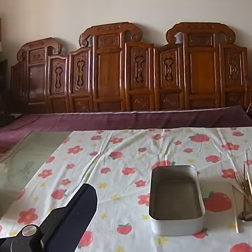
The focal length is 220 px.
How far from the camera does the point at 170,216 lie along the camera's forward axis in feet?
1.57

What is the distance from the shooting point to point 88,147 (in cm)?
87.7

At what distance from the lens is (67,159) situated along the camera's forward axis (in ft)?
2.66

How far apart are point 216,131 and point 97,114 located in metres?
0.96

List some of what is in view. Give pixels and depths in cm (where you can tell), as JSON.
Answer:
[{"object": "empty grey metal tin", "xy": [176, 203], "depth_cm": 52.0}, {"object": "carved wooden sofa", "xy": [149, 81], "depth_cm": 157.5}, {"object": "bare glass tabletop", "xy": [9, 173]}]

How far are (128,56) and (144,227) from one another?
1.36m

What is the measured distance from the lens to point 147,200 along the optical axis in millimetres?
548

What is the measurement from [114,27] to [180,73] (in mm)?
640

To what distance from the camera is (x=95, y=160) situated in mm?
782

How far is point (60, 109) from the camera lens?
1792mm

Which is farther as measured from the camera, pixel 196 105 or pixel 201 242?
pixel 196 105

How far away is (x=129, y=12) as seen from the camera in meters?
1.53

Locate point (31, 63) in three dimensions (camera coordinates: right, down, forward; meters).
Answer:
(-0.906, -0.555, 1.819)

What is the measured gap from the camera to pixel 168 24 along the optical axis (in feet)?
4.90

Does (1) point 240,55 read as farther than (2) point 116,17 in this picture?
No

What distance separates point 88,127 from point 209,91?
0.90 metres

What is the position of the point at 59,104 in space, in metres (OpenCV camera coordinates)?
(-0.578, -0.175, 1.790)

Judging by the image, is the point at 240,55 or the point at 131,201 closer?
the point at 131,201
